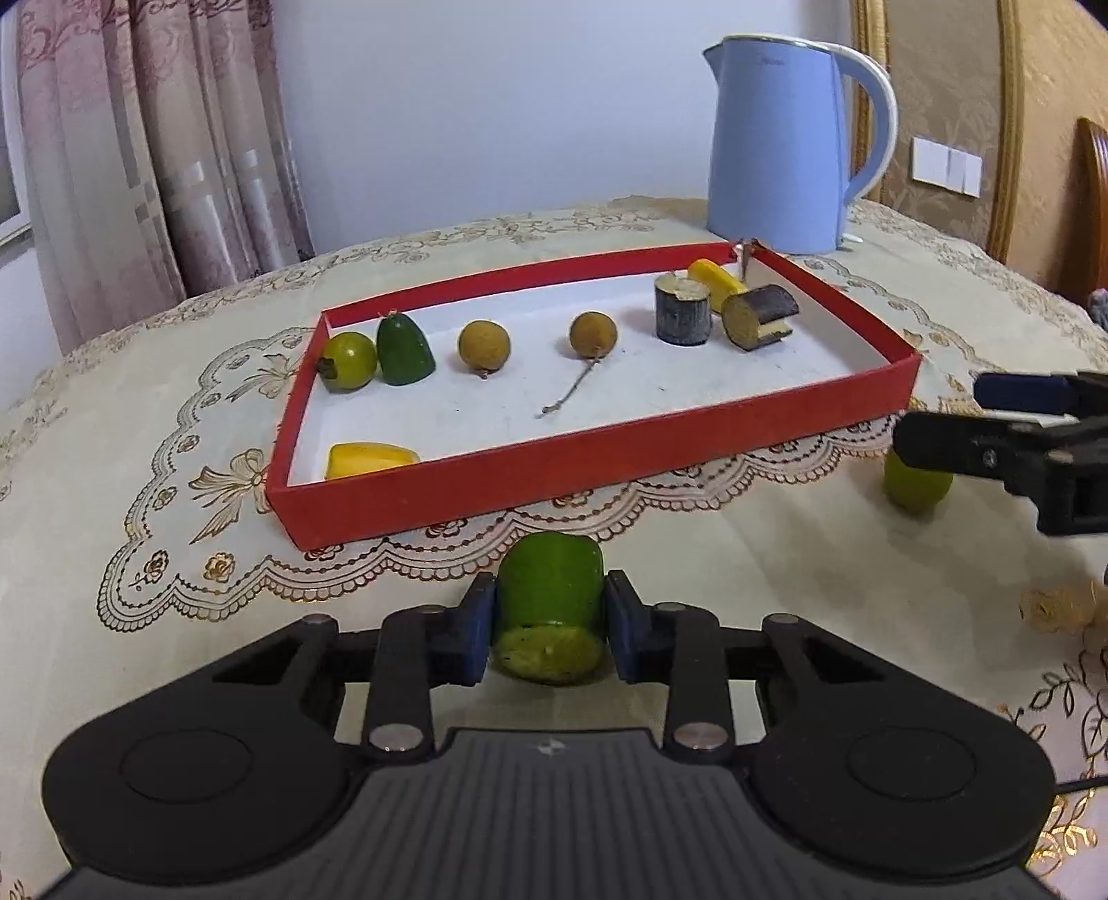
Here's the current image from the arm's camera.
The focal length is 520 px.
Prompt: With the photo rotated by one half turn, is the green fruit chunk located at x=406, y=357 to the right or left of the small green round fruit located at x=917, y=491?
Response: right

Prompt: If you cropped rows off the bottom of the photo one at a time, which of the green fruit chunk or the light blue kettle would disappear first?
Response: the green fruit chunk

Prompt: Suppose a detector swapped the horizontal pixel positions of the light blue kettle and the green fruit chunk, with x growing rightward. Would the x-value it gives the light blue kettle be too large or too small?
Response: too small

Prompt: Which of the image's two halves, left or right, should you print if you want the light blue kettle in the print?
Response: right

Prompt: Flicking between left and right images of a stereo camera here, which would appear to jump more: the green fruit chunk or the light blue kettle?
Response: the green fruit chunk

